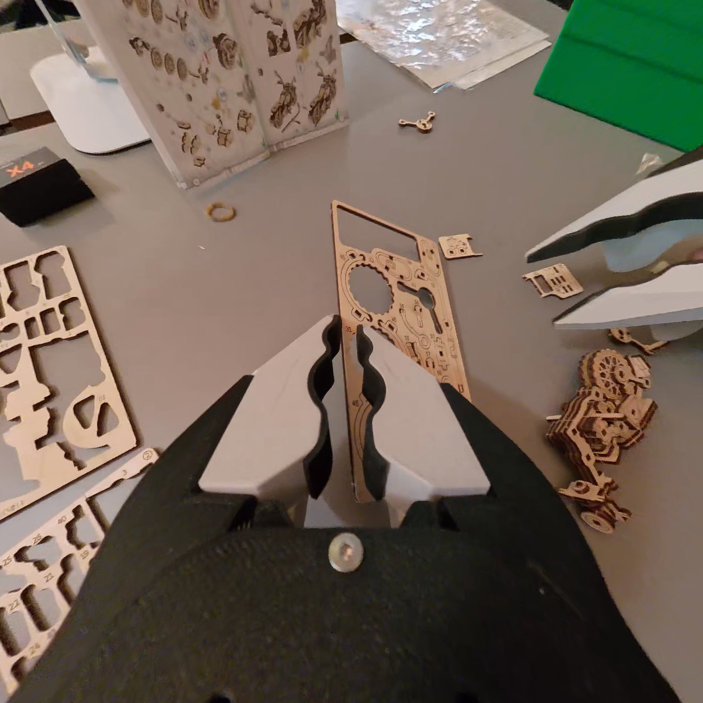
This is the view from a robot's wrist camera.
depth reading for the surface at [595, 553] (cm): 16.1
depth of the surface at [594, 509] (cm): 15.4
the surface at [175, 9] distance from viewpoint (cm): 18.3
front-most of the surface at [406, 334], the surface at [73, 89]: surface at [406, 334]
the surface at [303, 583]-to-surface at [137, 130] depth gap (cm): 21.9
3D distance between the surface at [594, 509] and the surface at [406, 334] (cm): 13.4
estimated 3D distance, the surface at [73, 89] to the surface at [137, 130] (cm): 9.1
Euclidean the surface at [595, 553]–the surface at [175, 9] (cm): 40.3
